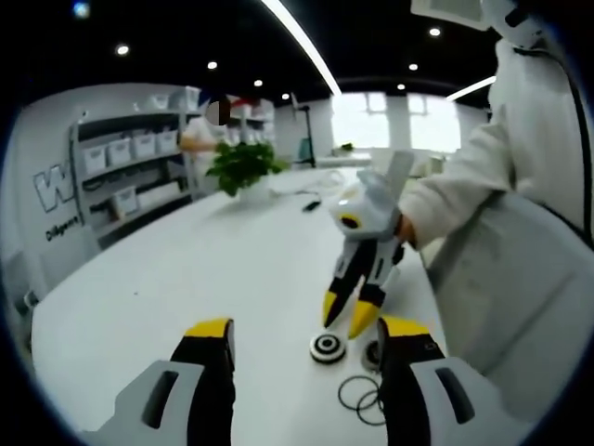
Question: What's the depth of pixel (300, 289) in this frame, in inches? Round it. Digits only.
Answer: 13

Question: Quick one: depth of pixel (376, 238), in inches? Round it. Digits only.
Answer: 9

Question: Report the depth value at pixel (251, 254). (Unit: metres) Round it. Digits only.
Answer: 0.46

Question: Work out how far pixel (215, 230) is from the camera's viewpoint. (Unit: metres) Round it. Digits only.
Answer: 0.63

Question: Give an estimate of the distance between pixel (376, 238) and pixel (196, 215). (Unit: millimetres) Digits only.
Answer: 876

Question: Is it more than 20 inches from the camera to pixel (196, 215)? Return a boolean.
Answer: true

